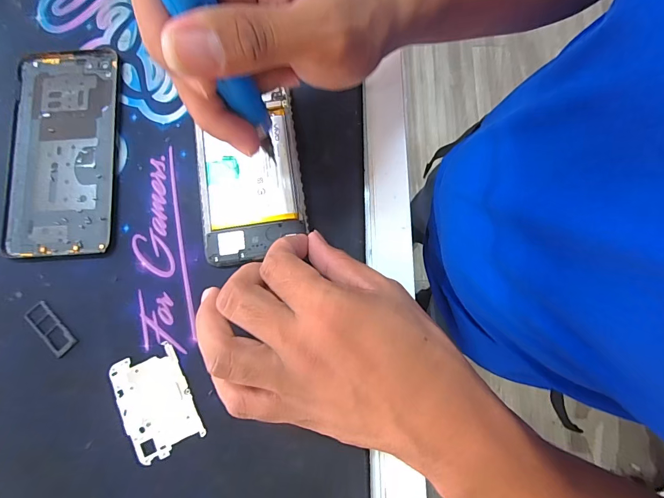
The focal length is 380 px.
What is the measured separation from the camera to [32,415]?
246 mm

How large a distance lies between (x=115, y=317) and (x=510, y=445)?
248 mm

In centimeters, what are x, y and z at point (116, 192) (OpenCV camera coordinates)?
(-15.4, -4.1, 27.3)

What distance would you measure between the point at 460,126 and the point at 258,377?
1.569 metres

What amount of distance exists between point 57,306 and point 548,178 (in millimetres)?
327

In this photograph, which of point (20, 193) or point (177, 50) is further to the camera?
point (20, 193)

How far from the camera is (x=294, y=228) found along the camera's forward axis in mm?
259

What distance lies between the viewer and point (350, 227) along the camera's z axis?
10.42 inches

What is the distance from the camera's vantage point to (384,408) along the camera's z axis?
0.184 metres

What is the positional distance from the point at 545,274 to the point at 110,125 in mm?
316

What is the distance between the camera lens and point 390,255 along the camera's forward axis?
263mm

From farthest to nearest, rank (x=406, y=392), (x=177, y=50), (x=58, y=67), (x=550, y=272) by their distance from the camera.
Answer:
(x=58, y=67) → (x=550, y=272) → (x=406, y=392) → (x=177, y=50)

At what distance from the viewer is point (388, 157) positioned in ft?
0.909

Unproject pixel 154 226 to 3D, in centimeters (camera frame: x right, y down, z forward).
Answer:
(-12.4, -1.6, 26.7)

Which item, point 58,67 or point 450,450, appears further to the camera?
point 58,67

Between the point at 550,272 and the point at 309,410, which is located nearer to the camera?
the point at 309,410

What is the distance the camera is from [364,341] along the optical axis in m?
0.179

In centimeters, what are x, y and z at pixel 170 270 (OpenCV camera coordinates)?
(-11.1, 1.4, 26.3)

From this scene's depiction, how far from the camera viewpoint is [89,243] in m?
0.264

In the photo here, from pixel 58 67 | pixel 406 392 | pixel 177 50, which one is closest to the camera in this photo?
pixel 177 50

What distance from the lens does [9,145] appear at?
0.913ft

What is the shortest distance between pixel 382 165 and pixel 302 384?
0.535ft

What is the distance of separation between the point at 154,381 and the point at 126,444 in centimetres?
4.1
